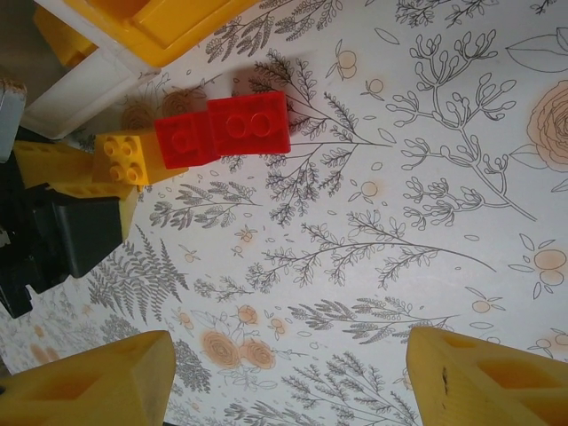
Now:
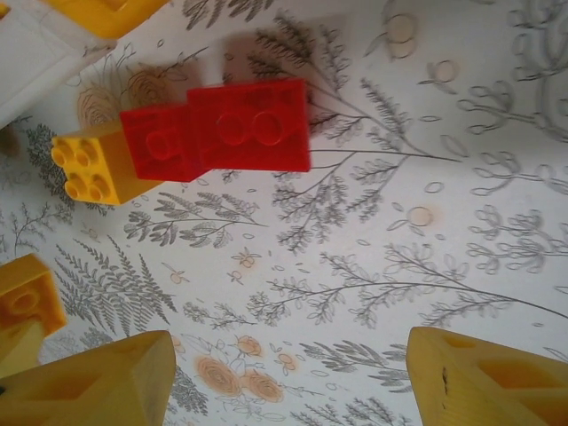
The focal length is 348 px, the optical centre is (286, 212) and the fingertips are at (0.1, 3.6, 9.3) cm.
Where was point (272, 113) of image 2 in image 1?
[263, 114]
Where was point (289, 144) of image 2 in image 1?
[275, 135]
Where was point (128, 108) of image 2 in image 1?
[161, 118]
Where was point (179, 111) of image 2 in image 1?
[199, 116]
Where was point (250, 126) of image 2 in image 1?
[249, 123]
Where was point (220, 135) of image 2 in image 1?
[228, 131]
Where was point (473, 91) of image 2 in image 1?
[394, 98]
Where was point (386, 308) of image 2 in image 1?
[351, 266]
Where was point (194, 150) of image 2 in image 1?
[210, 142]
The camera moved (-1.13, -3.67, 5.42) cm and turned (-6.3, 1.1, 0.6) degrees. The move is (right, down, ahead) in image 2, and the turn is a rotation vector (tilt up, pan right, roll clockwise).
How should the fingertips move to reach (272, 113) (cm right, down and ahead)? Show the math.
Match in image 1: (263, 114)
Lens distortion: small
Without the rotation = (263, 114) rotated by (6.3, -1.1, -0.6) degrees = (254, 71)
Parallax in y = 71 − 113 = -42 px
Pixels from centre = 71 − 212 = -141 px
Depth = (focal length × move down − pixels from centre × move ahead) ÷ parallax = (348 × (-3.67) − (-141) × 5.42) ÷ (-42) = (-1277.16 − (-764.22)) ÷ (-42) = -512.94 ÷ (-42) = 12.2 cm
Right of the camera = (x − centre x) × depth ÷ focal length = (272 − 286) × 12.2 ÷ 348 = -0.5 cm
Down from the camera = (y − centre y) × depth ÷ focal length = (113 − 212) × 12.2 ÷ 348 = -3.5 cm
Offset = (right, down, depth) − fingertips = (-0.5, -3.5, 12.2) − (0.1, 3.6, 9.3) = (-0.6, -7.1, 2.9) cm
Between the fingers? no
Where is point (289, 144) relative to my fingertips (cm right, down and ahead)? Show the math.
Match in image 1: (275, 135)
Lens distortion: small
Without the rotation = (275, 135) rotated by (6.3, -1.1, -0.6) degrees = (267, 94)
Parallax in y = 94 − 144 = -50 px
Pixels from centre = 94 − 212 = -118 px
Depth = (focal length × move down − pixels from centre × move ahead) ÷ parallax = (348 × (-3.67) − (-118) × 5.42) ÷ (-50) = (-1277.16 − (-639.56)) ÷ (-50) = -637.6 ÷ (-50) = 12.8 cm
Right of the camera = (x − centre x) × depth ÷ focal length = (289 − 286) × 12.8 ÷ 348 = 0.1 cm
Down from the camera = (y − centre y) × depth ÷ focal length = (144 − 212) × 12.8 ÷ 348 = -2.5 cm
Offset = (right, down, depth) − fingertips = (0.1, -2.5, 12.8) − (0.1, 3.6, 9.3) = (0.0, -6.1, 3.5) cm
Between the fingers? no
